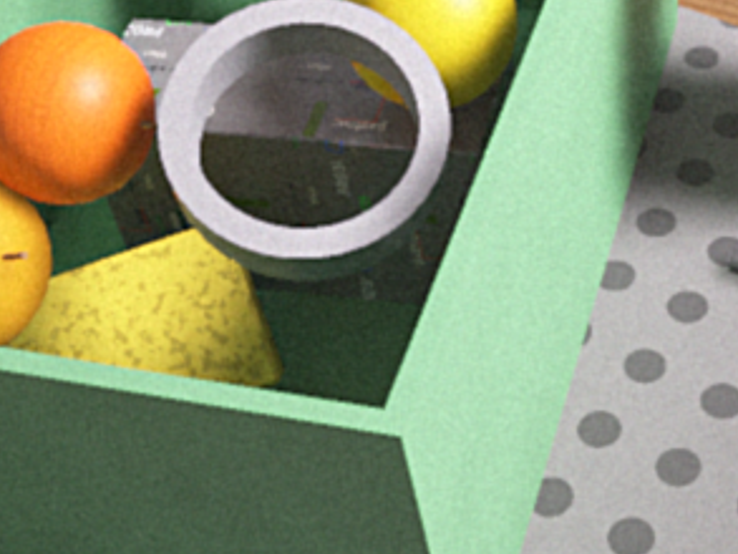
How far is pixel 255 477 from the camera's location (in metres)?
0.436

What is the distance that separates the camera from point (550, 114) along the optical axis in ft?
1.650

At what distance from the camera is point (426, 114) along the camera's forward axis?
505 mm

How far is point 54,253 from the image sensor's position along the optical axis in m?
0.698

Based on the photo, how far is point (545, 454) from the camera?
1.897 feet

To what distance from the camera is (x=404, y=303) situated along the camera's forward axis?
2.116 feet

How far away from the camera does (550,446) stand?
58.5 cm

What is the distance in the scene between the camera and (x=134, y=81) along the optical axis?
53.2 centimetres
